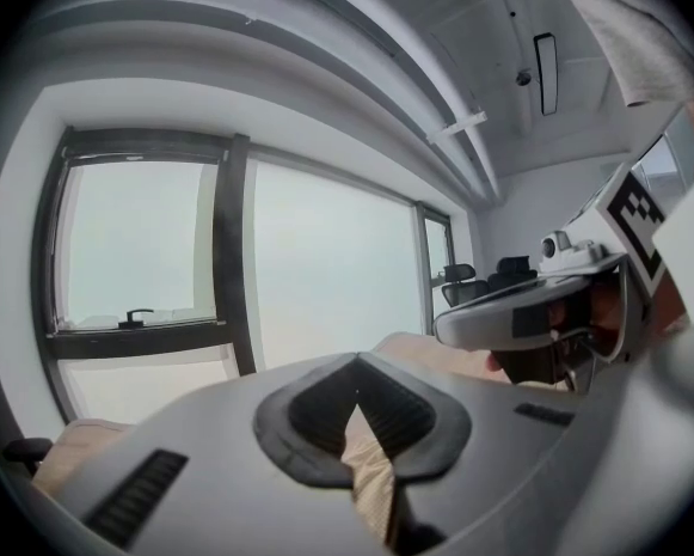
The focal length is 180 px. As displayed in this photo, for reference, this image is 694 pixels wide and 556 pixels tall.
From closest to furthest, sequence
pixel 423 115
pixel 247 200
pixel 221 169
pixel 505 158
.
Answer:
pixel 221 169, pixel 247 200, pixel 423 115, pixel 505 158

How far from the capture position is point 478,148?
3.848ft

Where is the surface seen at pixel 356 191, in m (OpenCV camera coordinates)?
(0.069, -0.650, 1.265)

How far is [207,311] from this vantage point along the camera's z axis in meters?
0.669

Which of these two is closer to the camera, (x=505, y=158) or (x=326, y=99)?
(x=326, y=99)

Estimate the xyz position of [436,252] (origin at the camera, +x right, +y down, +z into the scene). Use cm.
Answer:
(113.2, -31.0, 210.4)

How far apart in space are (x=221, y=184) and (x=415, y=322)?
72.19 inches

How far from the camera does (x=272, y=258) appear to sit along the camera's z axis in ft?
2.871

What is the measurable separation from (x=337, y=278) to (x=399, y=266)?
2.312 ft

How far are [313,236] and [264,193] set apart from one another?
14.17 inches

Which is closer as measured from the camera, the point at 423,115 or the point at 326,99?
the point at 326,99

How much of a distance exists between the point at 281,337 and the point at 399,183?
4.762 ft

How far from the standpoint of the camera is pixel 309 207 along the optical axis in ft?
3.323

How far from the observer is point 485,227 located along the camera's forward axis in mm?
2727

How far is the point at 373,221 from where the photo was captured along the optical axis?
1.371 m

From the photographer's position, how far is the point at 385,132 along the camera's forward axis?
1008mm

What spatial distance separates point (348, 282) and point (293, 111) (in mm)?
985

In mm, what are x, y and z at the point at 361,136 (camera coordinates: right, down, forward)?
(75, -803, 852)

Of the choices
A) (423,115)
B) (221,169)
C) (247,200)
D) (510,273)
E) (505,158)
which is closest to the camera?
(221,169)

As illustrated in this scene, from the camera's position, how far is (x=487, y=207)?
8.622ft

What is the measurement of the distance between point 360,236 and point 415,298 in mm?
898

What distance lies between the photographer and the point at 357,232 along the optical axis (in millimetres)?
1256
